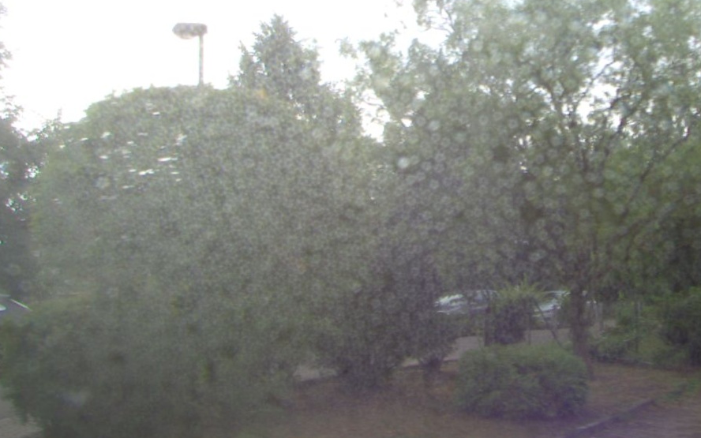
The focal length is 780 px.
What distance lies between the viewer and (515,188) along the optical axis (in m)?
9.42

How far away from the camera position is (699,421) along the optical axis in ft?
26.8

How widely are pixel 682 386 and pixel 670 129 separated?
3345 mm

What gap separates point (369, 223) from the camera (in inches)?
176

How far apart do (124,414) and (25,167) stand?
1402 cm

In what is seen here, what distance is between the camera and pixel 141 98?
166 inches

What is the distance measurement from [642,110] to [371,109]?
4.16 metres

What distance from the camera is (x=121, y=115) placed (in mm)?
4226

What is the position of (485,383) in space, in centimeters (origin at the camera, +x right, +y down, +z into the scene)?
(145, 170, 814)

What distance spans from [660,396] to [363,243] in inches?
253

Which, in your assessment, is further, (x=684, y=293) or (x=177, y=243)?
(x=684, y=293)

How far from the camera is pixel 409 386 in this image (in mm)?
10907

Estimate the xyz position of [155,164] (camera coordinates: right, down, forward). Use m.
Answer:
(-0.92, -0.25, 3.96)

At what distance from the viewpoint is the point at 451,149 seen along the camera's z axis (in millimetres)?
11163

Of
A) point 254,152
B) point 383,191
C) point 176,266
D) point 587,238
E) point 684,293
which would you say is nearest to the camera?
point 254,152

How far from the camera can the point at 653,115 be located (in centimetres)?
873

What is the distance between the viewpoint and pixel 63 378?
5.34 meters

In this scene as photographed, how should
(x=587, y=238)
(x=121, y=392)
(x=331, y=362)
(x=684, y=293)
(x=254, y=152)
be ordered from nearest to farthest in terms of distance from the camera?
(x=254, y=152)
(x=121, y=392)
(x=587, y=238)
(x=331, y=362)
(x=684, y=293)

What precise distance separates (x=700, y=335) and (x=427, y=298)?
4.93m

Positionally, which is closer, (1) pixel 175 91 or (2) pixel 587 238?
(1) pixel 175 91

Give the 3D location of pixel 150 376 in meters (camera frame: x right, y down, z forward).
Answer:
(-1.38, 1.07, 5.67)

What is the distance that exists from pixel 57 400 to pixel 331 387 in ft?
19.4

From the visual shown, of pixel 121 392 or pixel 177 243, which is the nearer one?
pixel 177 243
